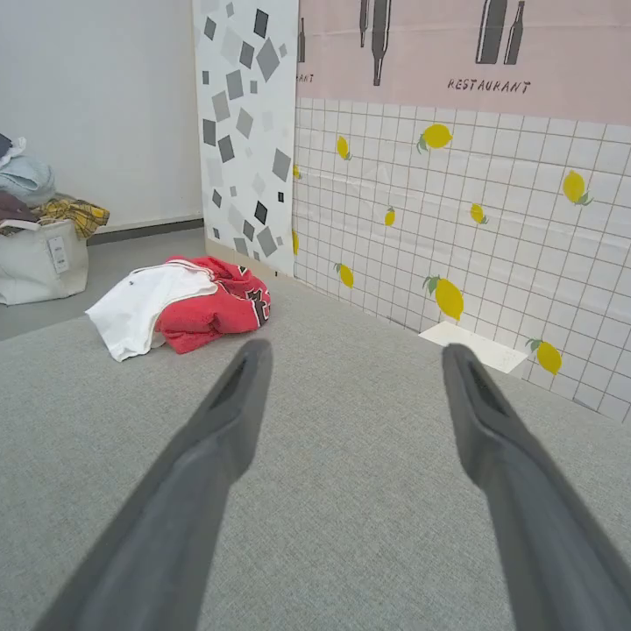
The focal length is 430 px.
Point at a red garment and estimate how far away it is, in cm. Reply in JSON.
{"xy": [198, 318], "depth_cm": 44.1}
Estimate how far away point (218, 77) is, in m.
1.405
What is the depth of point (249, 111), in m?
1.352
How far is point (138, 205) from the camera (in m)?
1.934
